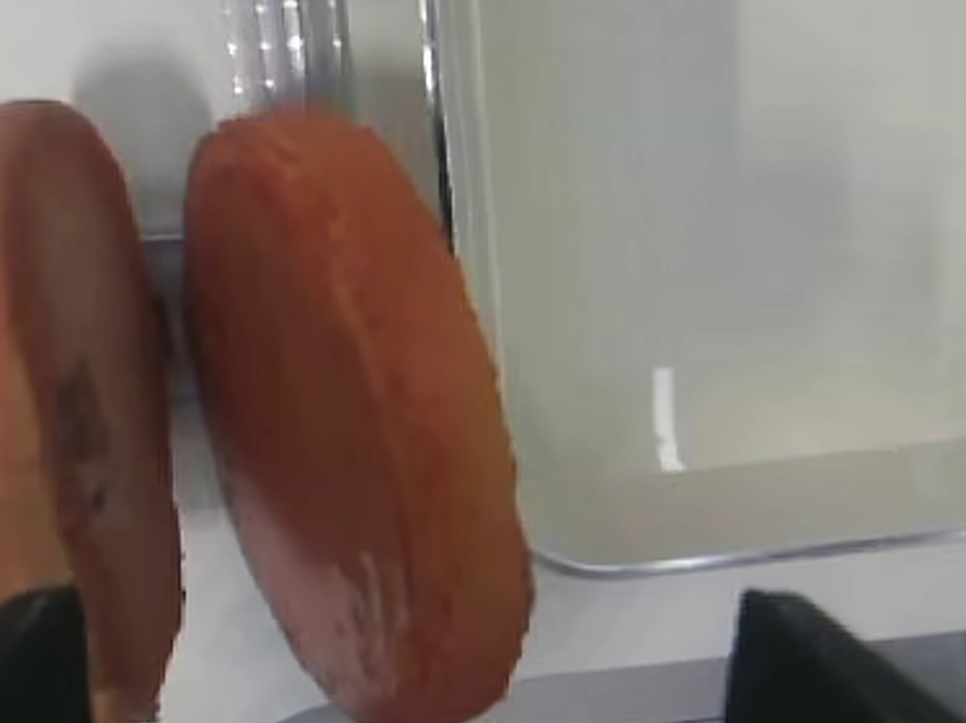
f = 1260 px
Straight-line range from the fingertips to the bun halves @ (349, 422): 0.046 m.
